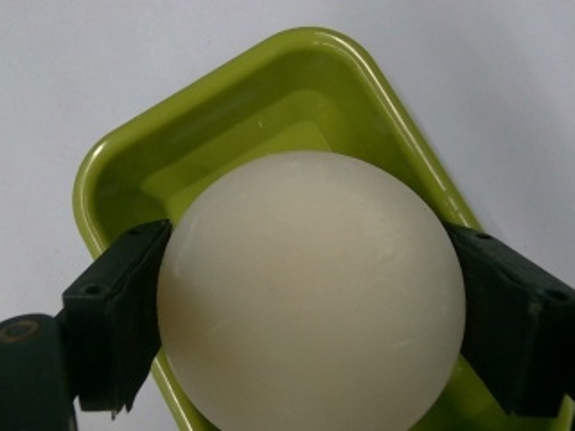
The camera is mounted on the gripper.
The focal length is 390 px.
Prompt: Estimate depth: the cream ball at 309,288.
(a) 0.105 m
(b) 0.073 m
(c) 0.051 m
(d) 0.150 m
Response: (b) 0.073 m

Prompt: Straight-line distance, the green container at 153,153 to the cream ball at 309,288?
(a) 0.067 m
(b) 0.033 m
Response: (a) 0.067 m

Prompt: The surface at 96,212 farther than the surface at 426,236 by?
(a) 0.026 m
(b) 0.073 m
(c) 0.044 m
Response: (a) 0.026 m

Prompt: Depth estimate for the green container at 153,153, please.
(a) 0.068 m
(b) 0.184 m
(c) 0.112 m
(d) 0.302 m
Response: (c) 0.112 m

